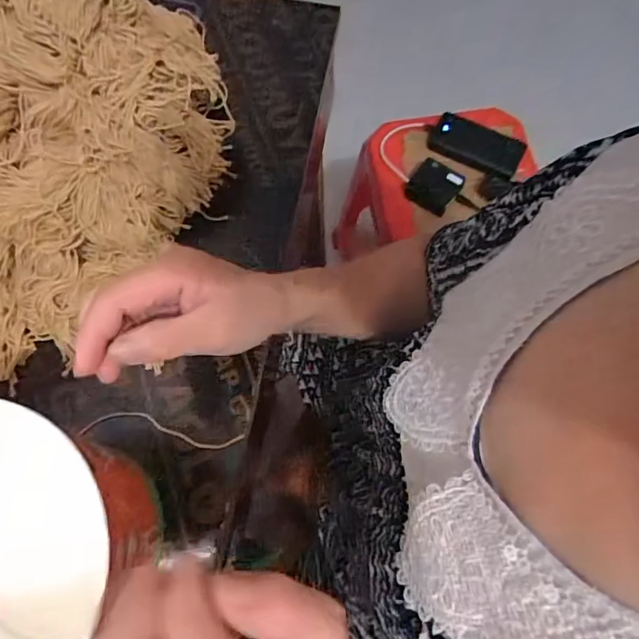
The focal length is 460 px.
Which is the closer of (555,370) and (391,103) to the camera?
(555,370)

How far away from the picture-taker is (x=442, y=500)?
24.7 cm

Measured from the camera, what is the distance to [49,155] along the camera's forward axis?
0.363m

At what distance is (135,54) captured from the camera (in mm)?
335

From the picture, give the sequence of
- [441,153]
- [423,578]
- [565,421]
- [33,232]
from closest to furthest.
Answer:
1. [565,421]
2. [423,578]
3. [33,232]
4. [441,153]

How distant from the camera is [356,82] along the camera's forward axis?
77.1cm

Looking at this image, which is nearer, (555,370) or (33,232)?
(555,370)

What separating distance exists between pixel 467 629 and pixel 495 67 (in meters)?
0.882

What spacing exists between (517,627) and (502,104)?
934mm

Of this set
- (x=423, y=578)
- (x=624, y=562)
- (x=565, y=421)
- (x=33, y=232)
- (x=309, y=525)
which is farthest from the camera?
(x=309, y=525)

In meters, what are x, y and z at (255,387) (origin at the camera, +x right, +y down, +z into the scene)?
(-0.051, 0.055, 0.374)

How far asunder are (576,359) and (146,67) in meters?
0.341

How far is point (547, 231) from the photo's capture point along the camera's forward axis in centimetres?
26.1

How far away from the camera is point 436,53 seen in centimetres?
75.6

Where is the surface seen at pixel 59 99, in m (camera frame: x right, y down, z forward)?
(-0.193, -0.164, 0.345)

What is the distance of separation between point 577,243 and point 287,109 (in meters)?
0.314

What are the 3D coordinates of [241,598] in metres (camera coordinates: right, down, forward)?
(-0.027, 0.097, 0.161)

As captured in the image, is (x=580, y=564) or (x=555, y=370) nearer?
(x=580, y=564)

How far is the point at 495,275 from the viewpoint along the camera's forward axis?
287 millimetres

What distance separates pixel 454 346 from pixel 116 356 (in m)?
0.201

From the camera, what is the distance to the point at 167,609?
16.2 cm

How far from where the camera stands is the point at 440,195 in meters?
0.781

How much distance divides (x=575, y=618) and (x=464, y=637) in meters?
0.065
